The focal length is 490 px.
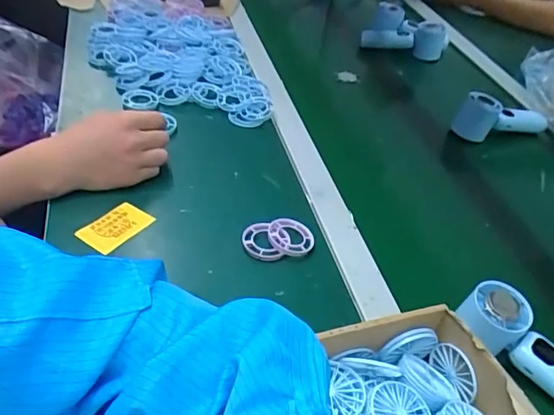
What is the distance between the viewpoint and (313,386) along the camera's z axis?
0.271 metres

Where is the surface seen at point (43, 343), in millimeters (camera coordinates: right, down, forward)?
(-121, 70, 247)

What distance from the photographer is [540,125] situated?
799 millimetres

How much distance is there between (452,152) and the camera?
819 millimetres

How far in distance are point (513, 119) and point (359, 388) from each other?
0.574 m

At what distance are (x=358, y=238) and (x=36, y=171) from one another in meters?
0.359

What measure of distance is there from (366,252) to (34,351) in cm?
36.7

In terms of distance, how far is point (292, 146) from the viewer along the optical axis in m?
0.674

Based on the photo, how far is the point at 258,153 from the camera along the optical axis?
2.163 feet

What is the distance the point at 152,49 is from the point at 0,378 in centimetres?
65.4

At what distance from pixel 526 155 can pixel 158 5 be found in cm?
68.0

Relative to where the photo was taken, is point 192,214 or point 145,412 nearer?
point 145,412

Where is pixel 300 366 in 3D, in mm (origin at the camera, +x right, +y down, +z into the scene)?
(13, 88, 269)

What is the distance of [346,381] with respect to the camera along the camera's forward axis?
14.34 inches

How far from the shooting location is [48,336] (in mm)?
250

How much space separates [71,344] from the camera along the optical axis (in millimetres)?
258

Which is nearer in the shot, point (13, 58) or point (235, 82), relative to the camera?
point (235, 82)

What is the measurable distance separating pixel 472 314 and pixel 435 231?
43.7 centimetres

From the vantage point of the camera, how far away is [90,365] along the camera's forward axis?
0.853ft

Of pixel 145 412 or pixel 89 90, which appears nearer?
pixel 145 412

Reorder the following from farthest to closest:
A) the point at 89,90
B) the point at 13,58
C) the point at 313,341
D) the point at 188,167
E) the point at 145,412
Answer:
the point at 13,58, the point at 89,90, the point at 188,167, the point at 313,341, the point at 145,412

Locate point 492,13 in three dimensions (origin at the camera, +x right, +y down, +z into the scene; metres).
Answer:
(0.486, -0.435, 1.158)

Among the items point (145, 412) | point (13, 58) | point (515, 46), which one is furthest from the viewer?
point (515, 46)
